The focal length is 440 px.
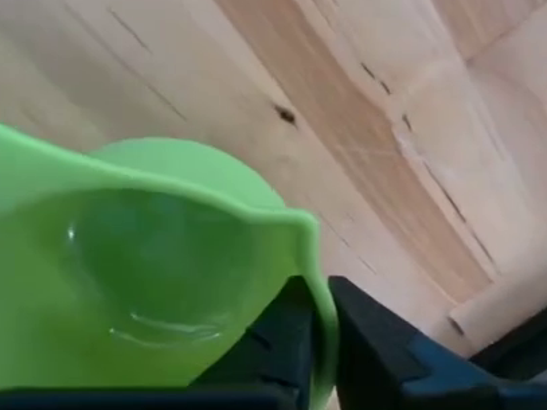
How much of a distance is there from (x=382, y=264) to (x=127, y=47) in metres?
0.103

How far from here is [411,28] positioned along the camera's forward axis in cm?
11.9

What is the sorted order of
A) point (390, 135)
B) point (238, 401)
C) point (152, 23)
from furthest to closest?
1. point (390, 135)
2. point (152, 23)
3. point (238, 401)

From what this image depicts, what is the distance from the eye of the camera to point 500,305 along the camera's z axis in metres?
0.166

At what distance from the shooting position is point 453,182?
141 mm

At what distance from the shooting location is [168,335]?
0.440 feet

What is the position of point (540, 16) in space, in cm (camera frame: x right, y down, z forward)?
(7.6, -5.3, 12.3)

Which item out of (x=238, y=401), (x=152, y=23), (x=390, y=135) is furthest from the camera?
(x=390, y=135)

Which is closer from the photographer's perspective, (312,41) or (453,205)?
(312,41)

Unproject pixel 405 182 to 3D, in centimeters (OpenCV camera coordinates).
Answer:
(4.2, -0.7, 13.8)

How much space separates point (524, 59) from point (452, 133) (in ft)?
0.094

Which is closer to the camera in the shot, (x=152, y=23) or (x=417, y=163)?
(x=152, y=23)

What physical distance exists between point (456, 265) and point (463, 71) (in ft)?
0.223

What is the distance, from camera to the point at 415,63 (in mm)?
123

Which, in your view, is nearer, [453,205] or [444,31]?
[444,31]

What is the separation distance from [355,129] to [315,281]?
55 mm

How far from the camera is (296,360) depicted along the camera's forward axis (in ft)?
0.208

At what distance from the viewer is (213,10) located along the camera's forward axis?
110 millimetres

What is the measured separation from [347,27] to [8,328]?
0.375 ft

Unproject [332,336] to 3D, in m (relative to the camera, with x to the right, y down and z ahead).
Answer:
(0.012, 0.027, 0.090)

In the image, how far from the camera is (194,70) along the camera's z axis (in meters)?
0.115

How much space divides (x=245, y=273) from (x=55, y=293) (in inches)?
2.06

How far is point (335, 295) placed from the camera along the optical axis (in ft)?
0.302
